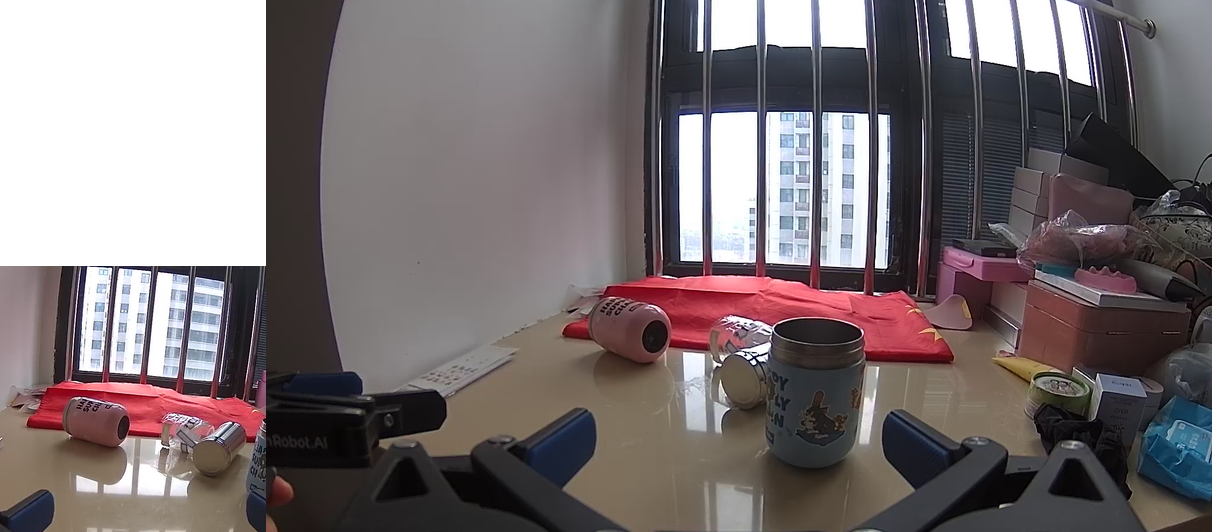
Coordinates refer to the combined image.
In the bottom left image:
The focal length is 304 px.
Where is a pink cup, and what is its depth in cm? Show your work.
Pixel: (96, 422)
Edges: (62, 414), (128, 429)
Size in the image = sqrt((128 - 62)^2 + (429 - 414)^2) = 68 px
Physical size ≈ 13.1 cm
Distance = focal length * physical size / size in the image = 304 * 13.1 / 68 = 58.6 cm
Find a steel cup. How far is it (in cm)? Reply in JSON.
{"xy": [218, 448], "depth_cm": 47.0}
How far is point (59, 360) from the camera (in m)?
1.082
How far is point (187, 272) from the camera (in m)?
0.977
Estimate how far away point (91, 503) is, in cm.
38.0
